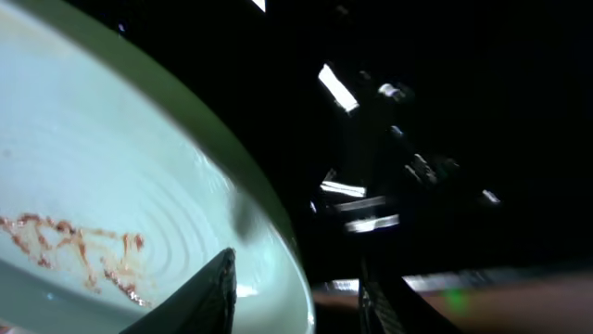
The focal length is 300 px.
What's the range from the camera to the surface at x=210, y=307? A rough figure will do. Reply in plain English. The distance between the lens and the surface at x=210, y=307 is 74 mm.
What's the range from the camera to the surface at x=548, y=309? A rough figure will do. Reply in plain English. The distance between the lens and the surface at x=548, y=309 is 131 mm.
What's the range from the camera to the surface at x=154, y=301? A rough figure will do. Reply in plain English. The distance between the lens and the surface at x=154, y=301 is 154 mm.
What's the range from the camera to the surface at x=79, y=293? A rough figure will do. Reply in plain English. The distance between the lens and the surface at x=79, y=293 is 158 mm.
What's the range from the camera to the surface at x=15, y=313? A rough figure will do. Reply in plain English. The distance between the lens and the surface at x=15, y=313 is 151 mm.
